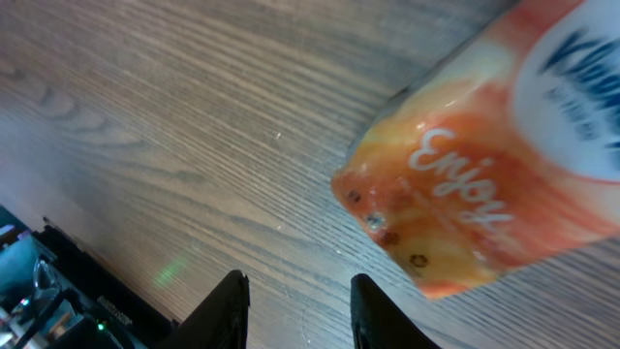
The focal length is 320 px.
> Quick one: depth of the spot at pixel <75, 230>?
31.9 cm
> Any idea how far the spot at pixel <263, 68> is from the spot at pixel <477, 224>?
9.3 cm
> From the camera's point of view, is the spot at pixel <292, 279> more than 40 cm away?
no
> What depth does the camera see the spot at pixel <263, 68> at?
12.1 cm
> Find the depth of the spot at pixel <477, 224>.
9.9 cm
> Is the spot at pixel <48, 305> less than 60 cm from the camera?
yes
